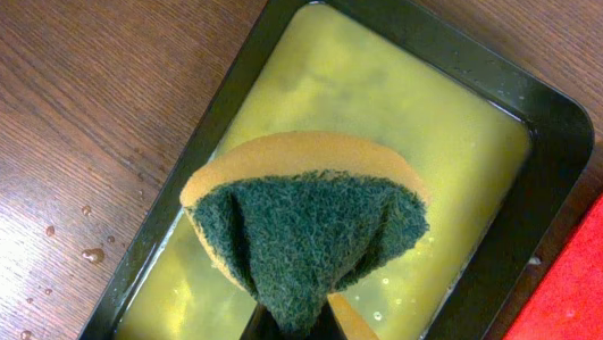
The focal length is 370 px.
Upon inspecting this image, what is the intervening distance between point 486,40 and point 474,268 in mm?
145

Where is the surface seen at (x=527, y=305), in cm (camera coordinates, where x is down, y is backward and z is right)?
(8.8, -23.7, 14.7)

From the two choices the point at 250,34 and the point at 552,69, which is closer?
the point at 250,34

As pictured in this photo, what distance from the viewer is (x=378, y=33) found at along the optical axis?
0.757 feet

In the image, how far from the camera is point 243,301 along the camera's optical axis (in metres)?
0.232

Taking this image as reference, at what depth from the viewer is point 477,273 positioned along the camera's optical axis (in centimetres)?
22.4

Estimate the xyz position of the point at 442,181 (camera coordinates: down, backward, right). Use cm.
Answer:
(0.7, -23.5, 8.9)

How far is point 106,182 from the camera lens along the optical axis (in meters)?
0.231

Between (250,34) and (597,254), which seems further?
(597,254)

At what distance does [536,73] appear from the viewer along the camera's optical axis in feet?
0.777

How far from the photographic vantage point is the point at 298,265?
0.239 feet

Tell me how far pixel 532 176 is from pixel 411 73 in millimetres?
97

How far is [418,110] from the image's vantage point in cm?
23.3

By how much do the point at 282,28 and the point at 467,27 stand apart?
4.64 inches

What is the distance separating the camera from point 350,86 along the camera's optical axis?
0.232 metres

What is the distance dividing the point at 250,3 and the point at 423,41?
0.109 meters

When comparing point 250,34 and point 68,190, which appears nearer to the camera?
point 250,34

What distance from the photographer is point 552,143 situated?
0.719ft

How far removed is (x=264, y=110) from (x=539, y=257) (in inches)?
7.97

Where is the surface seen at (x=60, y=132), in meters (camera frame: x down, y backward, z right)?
(-0.024, -0.229, -0.152)

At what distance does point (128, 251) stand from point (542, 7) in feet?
0.947
